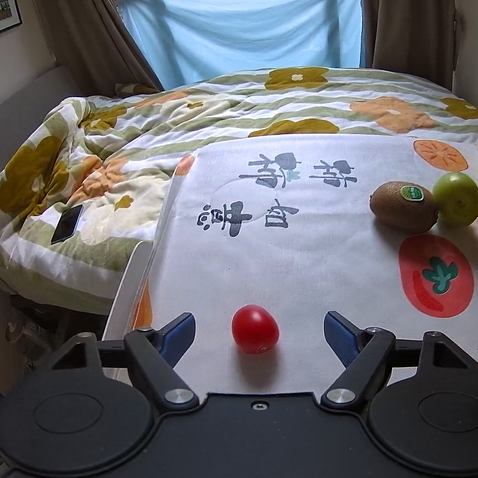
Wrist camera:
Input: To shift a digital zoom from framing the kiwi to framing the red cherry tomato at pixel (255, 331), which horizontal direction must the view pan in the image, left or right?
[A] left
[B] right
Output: A
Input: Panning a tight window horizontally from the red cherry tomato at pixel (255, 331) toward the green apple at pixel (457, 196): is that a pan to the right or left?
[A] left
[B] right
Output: B
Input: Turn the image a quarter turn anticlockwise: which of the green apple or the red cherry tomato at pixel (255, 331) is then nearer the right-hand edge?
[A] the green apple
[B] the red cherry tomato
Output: B
